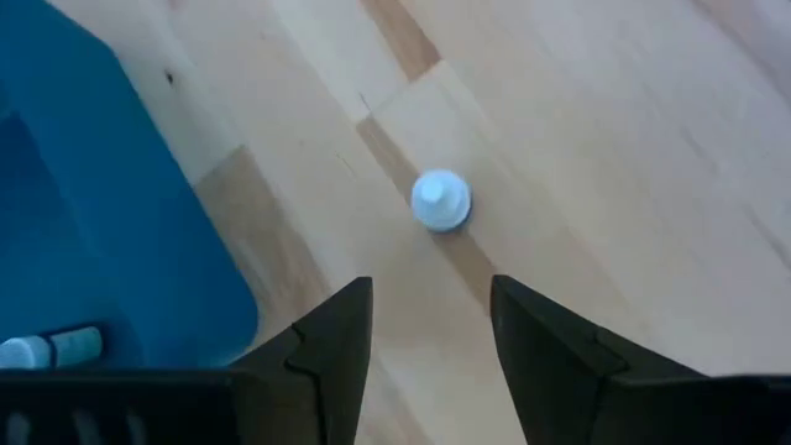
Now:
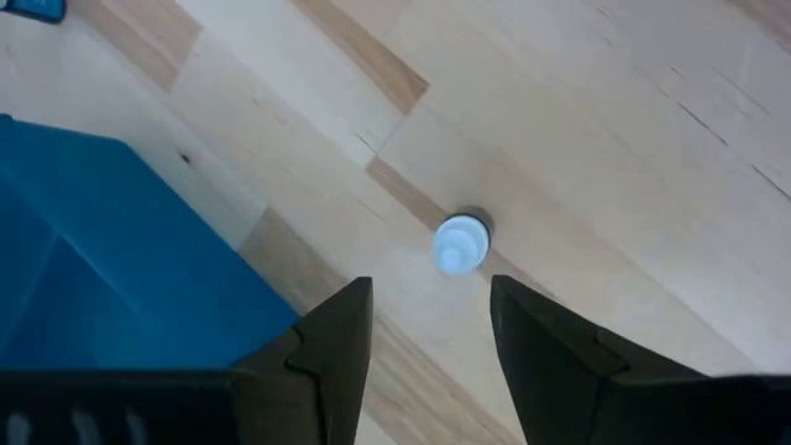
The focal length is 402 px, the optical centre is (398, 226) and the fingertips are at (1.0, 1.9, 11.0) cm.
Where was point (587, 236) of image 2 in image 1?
[562, 237]
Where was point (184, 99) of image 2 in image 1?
[192, 19]
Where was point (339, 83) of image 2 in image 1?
[354, 38]
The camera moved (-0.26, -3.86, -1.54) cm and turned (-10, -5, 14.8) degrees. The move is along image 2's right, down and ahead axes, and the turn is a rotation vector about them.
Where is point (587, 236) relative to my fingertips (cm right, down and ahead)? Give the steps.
In image 1: (562, 237)
Lens distortion: small
With the camera's turn undone = (562, 237) rotated by (10, 5, -14.8) degrees = (596, 116)
Disparity in y = 116 - 236 = -120 px
Pixels from centre = 116 - 226 = -110 px
Depth = (focal length · move down - pixels from centre · move ahead) / disparity = (402 · (-3.86) - (-110) · (-1.54)) / (-120) = (-1551.72 - 169.4) / (-120) = -1721.12 / (-120) = 14.3 cm
Right of the camera = (x - centre x) · depth / focal length = (587 - 398) · 14.3 / 402 = 6.7 cm
Down from the camera = (y - centre y) · depth / focal length = (236 - 226) · 14.3 / 402 = 0.4 cm
Offset = (right, down, depth) - fingertips = (6.7, 0.4, 14.3) - (1.0, 1.9, 11.0) = (5.7, -1.5, 3.3) cm
Would the fingertips close on that exact spot? no
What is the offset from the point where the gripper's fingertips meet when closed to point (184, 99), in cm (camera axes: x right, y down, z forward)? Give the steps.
In image 1: (192, 19)
Lens distortion: small
With the camera's turn undone = (192, 19) rotated by (10, 5, -14.8) degrees = (160, -4)
Disparity in y = -4 - 99 = -103 px
Pixels from centre = -4 - 226 = -230 px
Depth = (focal length · move down - pixels from centre · move ahead) / disparity = (402 · (-3.86) - (-230) · (-1.54)) / (-103) = (-1551.72 - 354.2) / (-103) = -1905.92 / (-103) = 18.5 cm
Right of the camera = (x - centre x) · depth / focal length = (184 - 398) · 18.5 / 402 = -9.8 cm
Down from the camera = (y - centre y) · depth / focal length = (99 - 226) · 18.5 / 402 = -5.8 cm
Offset = (right, down, depth) - fingertips = (-9.8, -5.8, 18.5) - (1.0, 1.9, 11.0) = (-10.8, -7.7, 7.5) cm
Would the fingertips close on that exact spot? no
